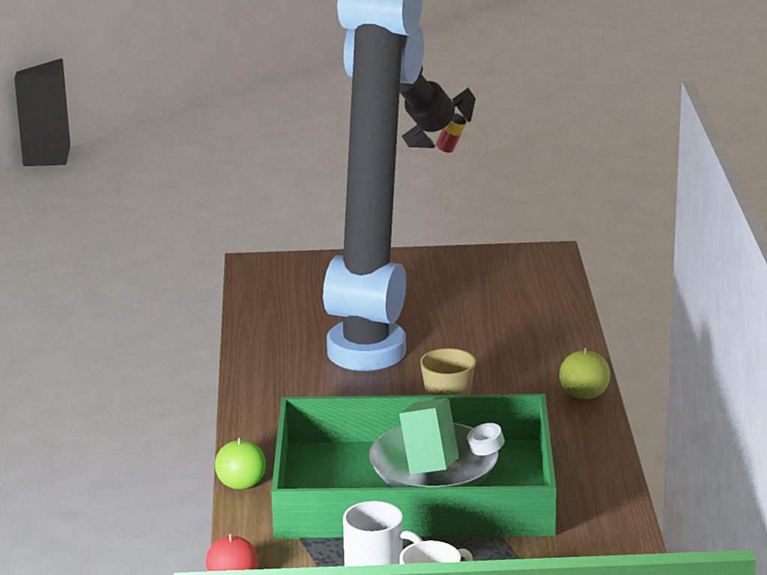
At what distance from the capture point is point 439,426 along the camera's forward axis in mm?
3028

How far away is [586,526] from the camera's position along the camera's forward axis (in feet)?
9.812

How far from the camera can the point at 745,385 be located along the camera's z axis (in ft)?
10.651

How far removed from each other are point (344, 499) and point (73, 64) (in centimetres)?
311.0

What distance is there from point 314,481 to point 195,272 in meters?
2.151

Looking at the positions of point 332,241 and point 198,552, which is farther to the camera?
point 332,241

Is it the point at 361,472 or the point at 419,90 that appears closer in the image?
the point at 361,472

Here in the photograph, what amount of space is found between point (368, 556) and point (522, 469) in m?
0.387

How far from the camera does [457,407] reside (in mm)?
3174

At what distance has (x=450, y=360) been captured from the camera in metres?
3.295

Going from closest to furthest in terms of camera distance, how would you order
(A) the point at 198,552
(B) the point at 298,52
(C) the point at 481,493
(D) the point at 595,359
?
(C) the point at 481,493 < (D) the point at 595,359 < (A) the point at 198,552 < (B) the point at 298,52

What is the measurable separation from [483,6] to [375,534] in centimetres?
421.4

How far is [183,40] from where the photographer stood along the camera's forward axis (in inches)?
238.66

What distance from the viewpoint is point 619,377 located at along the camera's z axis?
469.8cm

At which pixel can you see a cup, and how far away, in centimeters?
(448, 371), 330.0 centimeters

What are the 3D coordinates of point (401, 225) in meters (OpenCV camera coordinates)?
(0.043, -0.152, 5.417)

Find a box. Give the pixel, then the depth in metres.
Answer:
(429, 436), 3.028 metres

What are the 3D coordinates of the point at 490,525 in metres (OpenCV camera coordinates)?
(0.145, 0.321, 2.965)

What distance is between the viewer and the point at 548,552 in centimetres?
293.4
